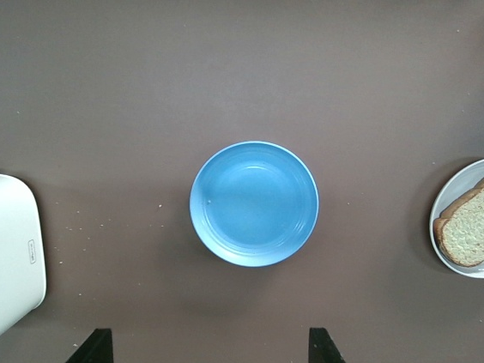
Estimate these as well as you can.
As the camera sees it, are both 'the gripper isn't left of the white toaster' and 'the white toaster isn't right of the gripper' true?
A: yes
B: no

A

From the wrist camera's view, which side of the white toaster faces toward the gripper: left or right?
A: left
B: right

B

